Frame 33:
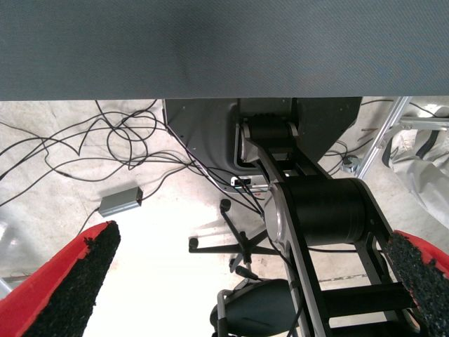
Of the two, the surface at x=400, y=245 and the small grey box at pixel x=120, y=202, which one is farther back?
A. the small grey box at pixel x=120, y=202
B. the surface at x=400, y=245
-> A. the small grey box at pixel x=120, y=202
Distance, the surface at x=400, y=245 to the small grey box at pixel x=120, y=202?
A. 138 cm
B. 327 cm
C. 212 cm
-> A. 138 cm
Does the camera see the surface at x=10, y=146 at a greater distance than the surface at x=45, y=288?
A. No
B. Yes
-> B. Yes
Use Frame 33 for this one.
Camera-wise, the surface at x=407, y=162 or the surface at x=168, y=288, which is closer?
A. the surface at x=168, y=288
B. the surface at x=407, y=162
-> B. the surface at x=407, y=162
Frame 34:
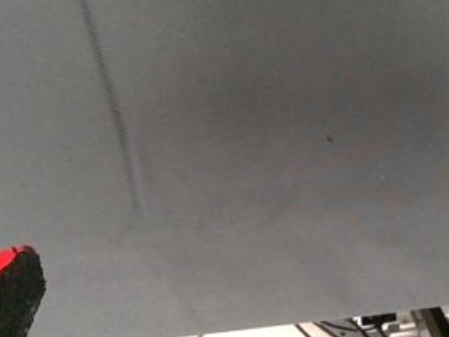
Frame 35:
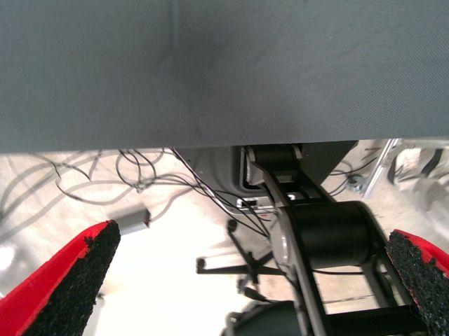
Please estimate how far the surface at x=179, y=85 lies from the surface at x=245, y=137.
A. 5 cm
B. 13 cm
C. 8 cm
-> A. 5 cm
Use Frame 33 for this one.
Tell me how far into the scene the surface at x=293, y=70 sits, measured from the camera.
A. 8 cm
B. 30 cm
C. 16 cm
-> C. 16 cm
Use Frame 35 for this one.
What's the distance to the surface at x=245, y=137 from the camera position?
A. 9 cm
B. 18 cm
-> B. 18 cm
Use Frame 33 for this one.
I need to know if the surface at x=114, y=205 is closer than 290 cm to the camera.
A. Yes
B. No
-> A. Yes
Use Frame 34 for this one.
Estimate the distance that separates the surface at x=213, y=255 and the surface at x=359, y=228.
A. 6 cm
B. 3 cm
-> A. 6 cm
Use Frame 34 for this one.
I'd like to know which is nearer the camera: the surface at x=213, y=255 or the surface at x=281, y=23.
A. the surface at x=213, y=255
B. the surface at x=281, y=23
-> B. the surface at x=281, y=23
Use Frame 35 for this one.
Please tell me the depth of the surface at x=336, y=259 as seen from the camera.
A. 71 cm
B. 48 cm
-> B. 48 cm
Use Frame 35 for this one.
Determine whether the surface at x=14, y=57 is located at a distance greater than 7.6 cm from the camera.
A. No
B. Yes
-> B. Yes
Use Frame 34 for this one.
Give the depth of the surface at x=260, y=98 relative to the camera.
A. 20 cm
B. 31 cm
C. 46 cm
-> A. 20 cm
